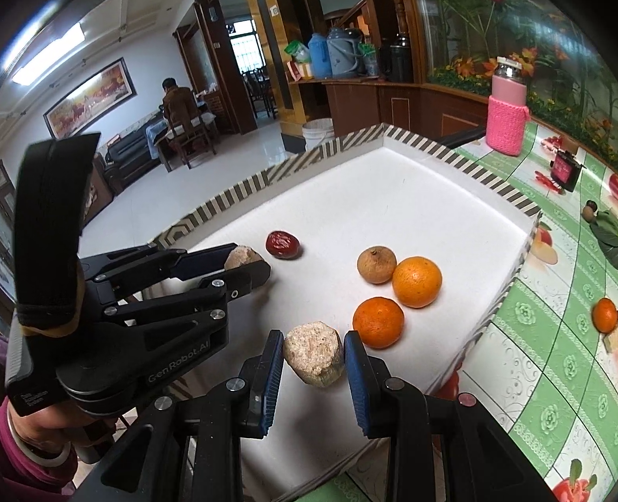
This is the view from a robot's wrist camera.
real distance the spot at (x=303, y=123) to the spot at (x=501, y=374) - 2.16 meters
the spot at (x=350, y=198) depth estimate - 0.24 meters
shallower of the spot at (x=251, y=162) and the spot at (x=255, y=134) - The spot at (x=251, y=162)
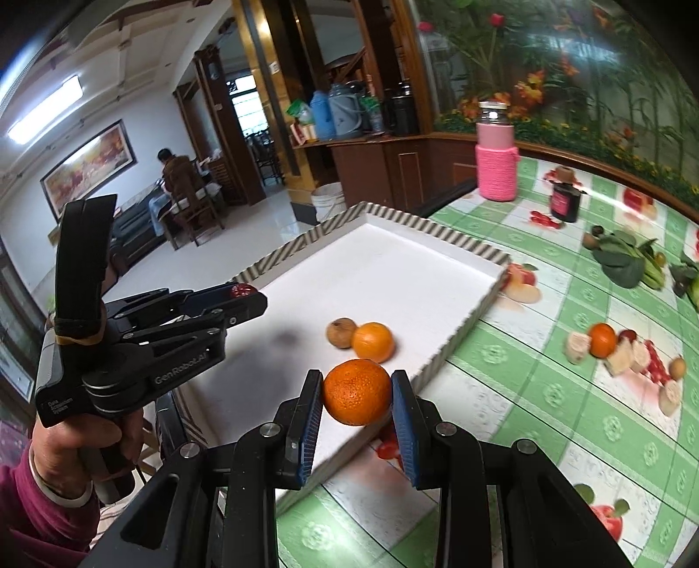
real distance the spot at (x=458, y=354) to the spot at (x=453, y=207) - 0.30 meters
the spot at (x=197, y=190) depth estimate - 2.54 meters
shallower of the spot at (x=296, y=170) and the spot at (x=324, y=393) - The spot at (x=324, y=393)
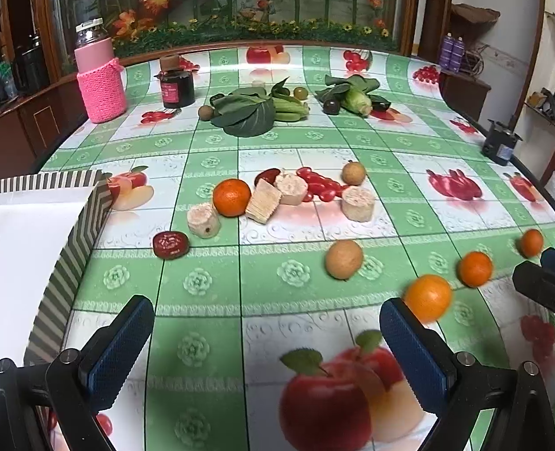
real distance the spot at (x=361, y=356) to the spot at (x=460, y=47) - 1.65 meters
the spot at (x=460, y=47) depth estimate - 1.00 meters
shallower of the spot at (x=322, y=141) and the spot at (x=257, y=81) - The spot at (x=322, y=141)
